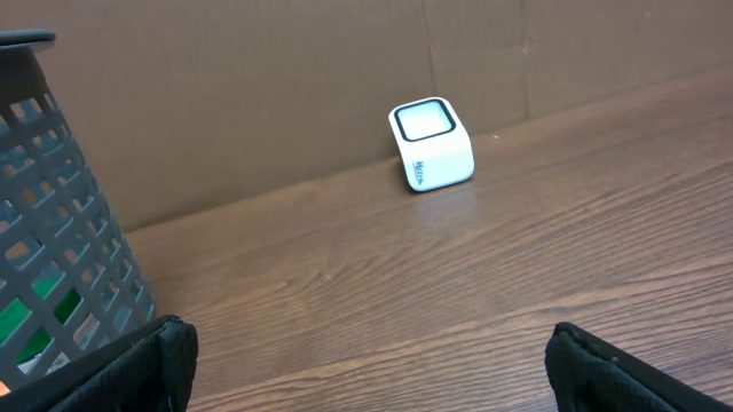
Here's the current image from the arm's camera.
tool tip to the slatted grey basket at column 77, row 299, distance please
Report lengths in centimetres.
25.8
